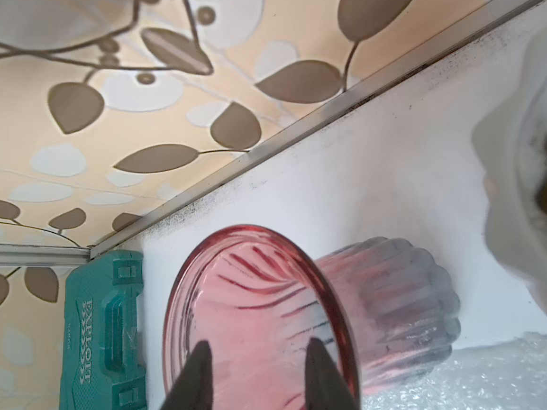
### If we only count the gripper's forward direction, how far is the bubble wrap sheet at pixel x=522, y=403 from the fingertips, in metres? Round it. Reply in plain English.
Depth-wise, along the approach, the bubble wrap sheet at pixel x=522, y=403 lies in front of the fingers by 0.07m.

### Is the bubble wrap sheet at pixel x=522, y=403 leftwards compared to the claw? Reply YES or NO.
NO

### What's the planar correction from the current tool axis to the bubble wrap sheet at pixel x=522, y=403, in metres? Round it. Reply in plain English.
The sideways and vertical offset from the gripper's axis to the bubble wrap sheet at pixel x=522, y=403 is 0.19m to the right and 0.15m down.

